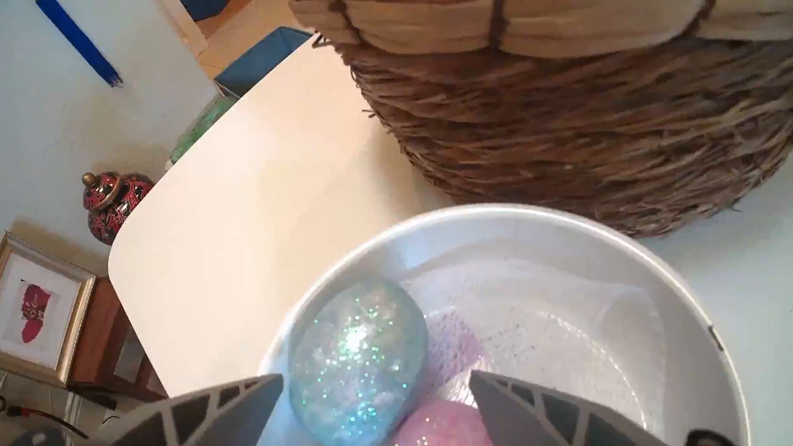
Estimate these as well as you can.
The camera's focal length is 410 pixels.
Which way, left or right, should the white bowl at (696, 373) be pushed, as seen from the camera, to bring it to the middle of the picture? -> left
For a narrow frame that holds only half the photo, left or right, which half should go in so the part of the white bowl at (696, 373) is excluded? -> left
